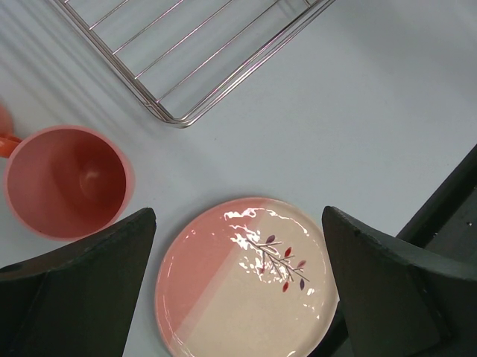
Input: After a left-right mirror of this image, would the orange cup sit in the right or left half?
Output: Right
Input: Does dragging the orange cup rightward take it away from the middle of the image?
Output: No
